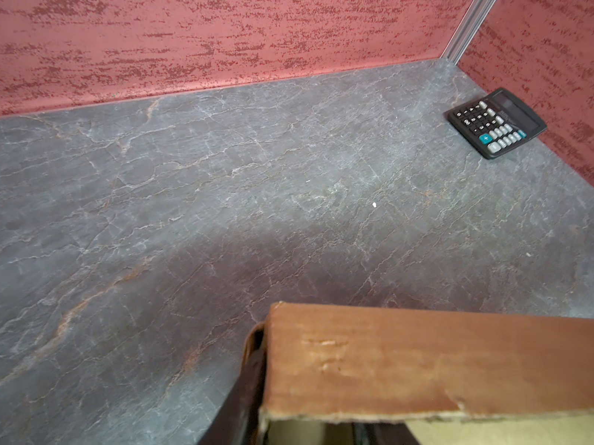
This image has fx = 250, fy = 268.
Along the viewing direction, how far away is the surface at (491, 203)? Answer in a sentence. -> The distance between the lens and the surface at (491, 203) is 15.2 in.
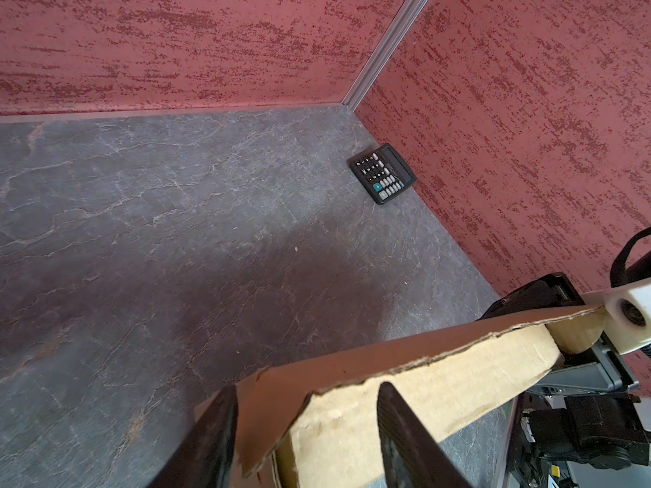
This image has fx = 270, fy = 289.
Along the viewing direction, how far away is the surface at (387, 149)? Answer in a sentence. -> The distance between the lens and the surface at (387, 149) is 27.0 in.
